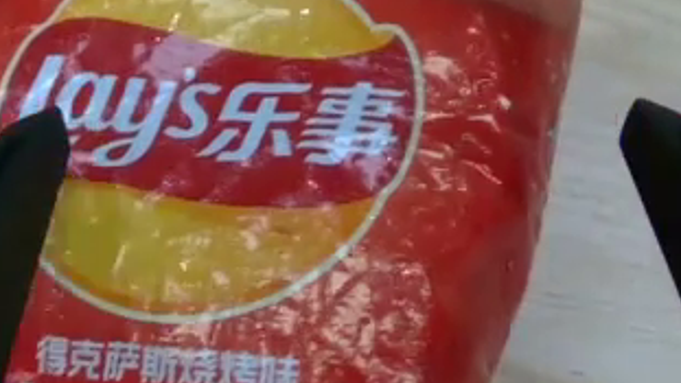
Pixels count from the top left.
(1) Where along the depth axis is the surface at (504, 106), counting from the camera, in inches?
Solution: 5.7 in
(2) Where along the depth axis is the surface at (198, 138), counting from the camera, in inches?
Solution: 5.5 in
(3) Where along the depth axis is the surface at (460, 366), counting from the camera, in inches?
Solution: 5.3 in
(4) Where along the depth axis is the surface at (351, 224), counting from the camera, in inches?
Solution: 5.4 in
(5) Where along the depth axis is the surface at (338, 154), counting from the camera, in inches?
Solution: 5.5 in
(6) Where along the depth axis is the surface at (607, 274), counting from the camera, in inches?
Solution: 9.0 in
